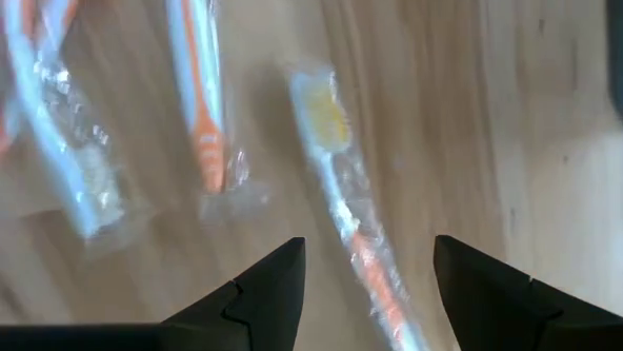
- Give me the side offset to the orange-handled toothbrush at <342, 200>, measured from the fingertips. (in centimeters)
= left: 1.1
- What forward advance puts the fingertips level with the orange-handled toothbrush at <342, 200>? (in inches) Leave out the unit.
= 1.4
